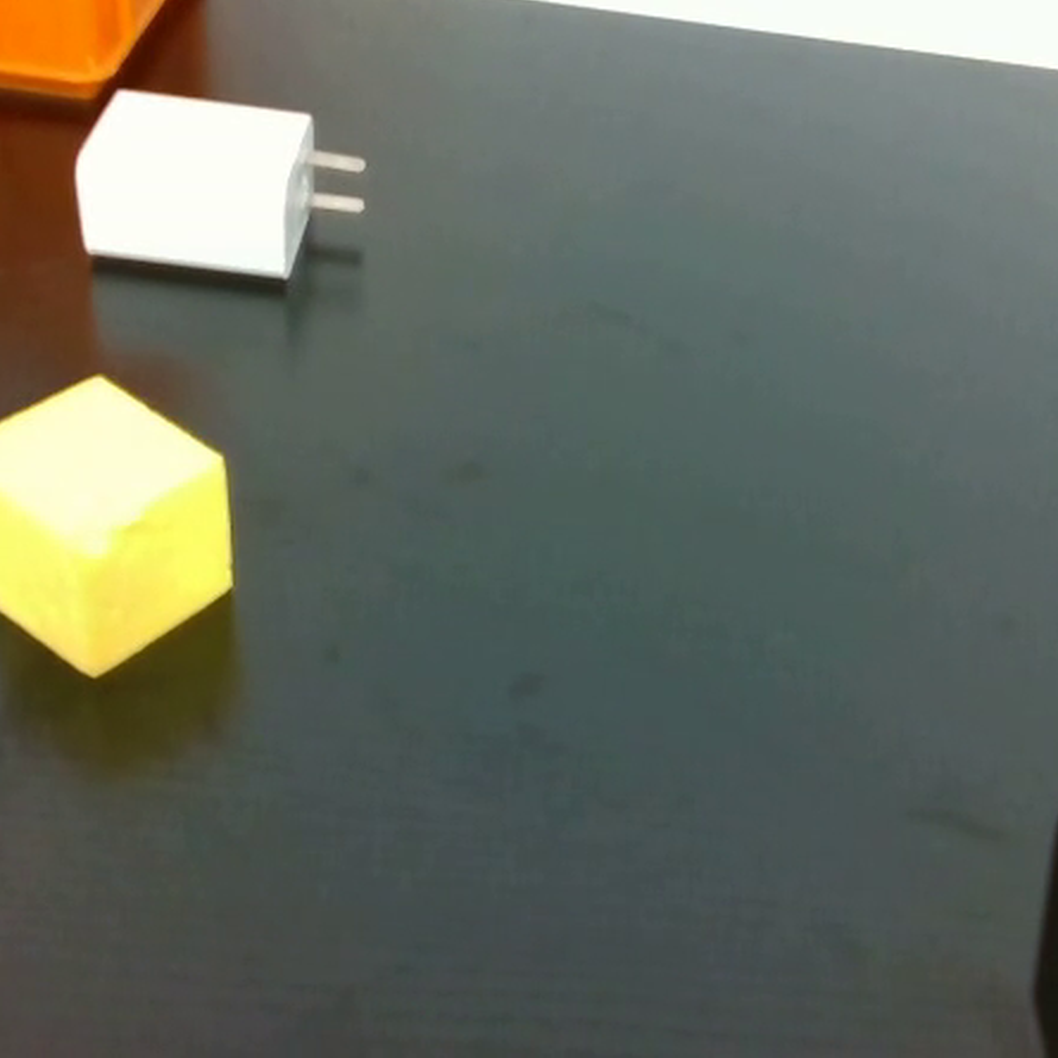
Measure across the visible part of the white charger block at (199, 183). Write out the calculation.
True size ≈ 7.4 cm
Edge pixels: (76, 168), (361, 204)
Size in the image = sqrt((361 - 76)^2 + (204 - 168)^2) = 287 px
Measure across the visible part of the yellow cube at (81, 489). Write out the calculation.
True size ≈ 4.9 cm
Edge pixels: (39, 405), (156, 639)
Size in the image = sqrt((156 - 39)^2 + (639 - 405)^2) = 262 px
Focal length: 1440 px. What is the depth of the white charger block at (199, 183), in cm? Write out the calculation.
Distance from the camera = focal length * true size / size in the image = 1440 * 7.4 / 287 = 37.1 cm
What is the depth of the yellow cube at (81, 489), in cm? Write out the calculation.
Distance from the camera = focal length * true size / size in the image = 1440 * 4.9 / 262 = 26.9 cm
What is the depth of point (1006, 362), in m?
0.394
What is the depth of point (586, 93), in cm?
48.9
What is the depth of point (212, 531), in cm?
28.1
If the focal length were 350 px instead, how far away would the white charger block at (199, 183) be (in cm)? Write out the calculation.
Distance from the camera = focal length * true size / size in the image = 350 * 7.4 / 287 = 9.0 cm
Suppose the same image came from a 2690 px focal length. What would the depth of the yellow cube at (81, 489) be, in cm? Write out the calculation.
Distance from the camera = focal length * true size / size in the image = 2690 * 4.9 / 262 = 50.3 cm
